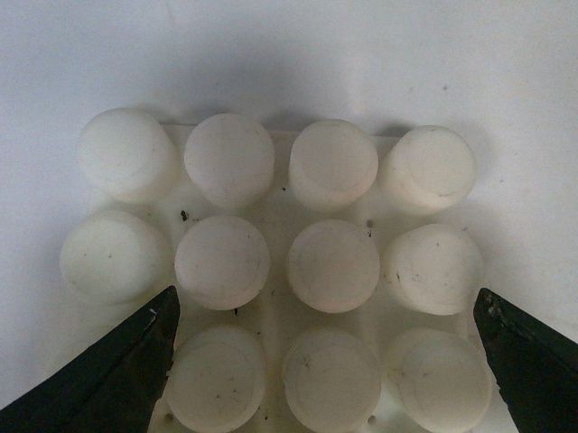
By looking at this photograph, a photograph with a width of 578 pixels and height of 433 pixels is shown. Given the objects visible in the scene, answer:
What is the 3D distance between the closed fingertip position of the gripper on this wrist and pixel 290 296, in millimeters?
12

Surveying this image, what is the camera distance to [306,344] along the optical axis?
3.73 inches

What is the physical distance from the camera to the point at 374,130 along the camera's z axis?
0.130 m

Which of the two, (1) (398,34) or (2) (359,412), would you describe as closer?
(2) (359,412)

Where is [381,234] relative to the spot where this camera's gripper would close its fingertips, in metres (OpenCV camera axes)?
(0.021, -0.018, 0.014)

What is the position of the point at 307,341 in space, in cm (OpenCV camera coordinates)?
(0.5, 3.2, 9.5)

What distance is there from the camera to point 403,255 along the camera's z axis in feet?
0.333

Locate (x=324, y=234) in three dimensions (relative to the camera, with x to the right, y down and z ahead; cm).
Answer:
(1.0, 0.4, 9.8)

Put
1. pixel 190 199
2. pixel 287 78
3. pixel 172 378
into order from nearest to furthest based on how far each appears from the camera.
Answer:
pixel 172 378 < pixel 190 199 < pixel 287 78

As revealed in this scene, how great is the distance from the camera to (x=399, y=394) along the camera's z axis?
9.7 cm

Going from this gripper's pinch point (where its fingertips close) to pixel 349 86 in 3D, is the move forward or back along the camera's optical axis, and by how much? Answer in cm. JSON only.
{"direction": "forward", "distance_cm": 3.3}

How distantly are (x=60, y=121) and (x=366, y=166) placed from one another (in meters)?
0.107

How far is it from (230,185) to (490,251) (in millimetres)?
92

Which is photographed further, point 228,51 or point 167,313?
point 228,51

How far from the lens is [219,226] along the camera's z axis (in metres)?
0.096

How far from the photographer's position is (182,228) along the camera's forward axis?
0.365ft

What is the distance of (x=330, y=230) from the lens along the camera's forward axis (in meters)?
0.098

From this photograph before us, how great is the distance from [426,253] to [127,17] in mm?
136

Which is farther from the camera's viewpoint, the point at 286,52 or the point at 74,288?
the point at 286,52

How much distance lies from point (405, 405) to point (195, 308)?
64 millimetres

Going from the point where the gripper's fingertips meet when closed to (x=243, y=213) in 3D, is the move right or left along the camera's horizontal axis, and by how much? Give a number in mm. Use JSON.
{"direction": "left", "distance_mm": 22}

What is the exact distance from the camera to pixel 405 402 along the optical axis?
3.71 inches

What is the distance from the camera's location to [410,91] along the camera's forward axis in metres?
0.134

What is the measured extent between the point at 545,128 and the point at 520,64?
27 mm

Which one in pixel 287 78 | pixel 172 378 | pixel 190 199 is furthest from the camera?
pixel 287 78

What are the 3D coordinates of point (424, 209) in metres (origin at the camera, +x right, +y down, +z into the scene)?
(0.041, -0.003, 0.108)

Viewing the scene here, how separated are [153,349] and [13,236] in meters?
0.070
